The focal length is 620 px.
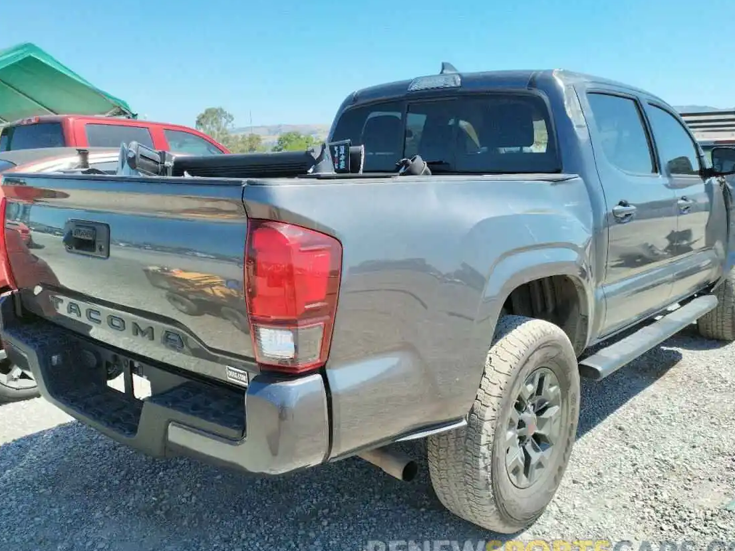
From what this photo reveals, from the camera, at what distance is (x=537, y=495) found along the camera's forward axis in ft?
8.72

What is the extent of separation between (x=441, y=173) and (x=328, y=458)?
1962 millimetres

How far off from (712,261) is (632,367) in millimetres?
981

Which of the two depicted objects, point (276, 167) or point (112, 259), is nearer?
point (112, 259)

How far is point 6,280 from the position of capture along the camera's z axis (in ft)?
12.7

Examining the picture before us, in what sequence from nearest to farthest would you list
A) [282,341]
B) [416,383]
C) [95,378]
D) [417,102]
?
[282,341] → [416,383] → [95,378] → [417,102]

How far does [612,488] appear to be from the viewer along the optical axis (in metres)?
3.00

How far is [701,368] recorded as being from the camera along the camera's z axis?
4.69 metres

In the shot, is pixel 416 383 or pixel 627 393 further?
pixel 627 393

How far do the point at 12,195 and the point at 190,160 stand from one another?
2.59 ft

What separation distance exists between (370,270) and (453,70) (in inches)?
84.7

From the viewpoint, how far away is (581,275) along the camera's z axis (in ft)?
9.26

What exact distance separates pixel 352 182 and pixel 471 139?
168 cm

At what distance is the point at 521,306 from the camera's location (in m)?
2.99

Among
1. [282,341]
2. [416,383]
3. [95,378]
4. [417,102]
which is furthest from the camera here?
[417,102]

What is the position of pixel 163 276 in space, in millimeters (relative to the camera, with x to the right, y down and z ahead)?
(-654, 4, 2005)

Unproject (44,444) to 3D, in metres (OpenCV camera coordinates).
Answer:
(-1.81, 0.94, 3.51)

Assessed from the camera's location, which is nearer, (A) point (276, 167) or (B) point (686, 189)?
(A) point (276, 167)

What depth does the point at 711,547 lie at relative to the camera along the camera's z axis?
254 centimetres

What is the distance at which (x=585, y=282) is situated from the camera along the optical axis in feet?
9.41

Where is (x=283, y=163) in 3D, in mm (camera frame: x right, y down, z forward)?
(-356, -478, 2636)

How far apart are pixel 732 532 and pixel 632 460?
649 millimetres

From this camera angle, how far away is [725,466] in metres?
3.18
